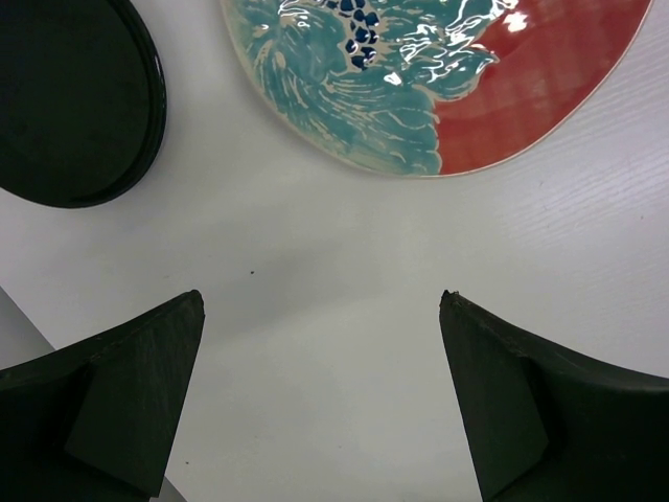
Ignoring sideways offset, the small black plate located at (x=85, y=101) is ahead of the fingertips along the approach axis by 14.8 cm.
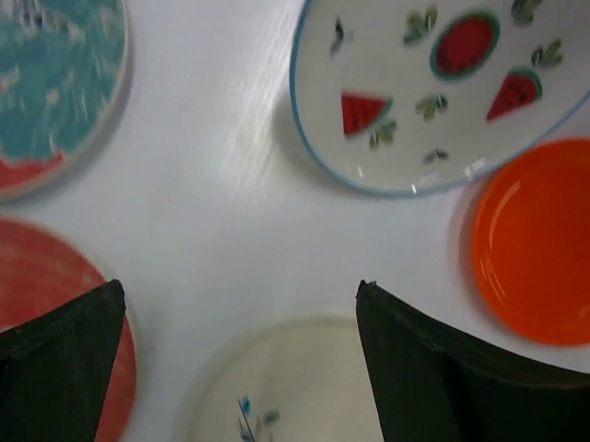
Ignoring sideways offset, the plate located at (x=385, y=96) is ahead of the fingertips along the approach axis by 15.5 cm.
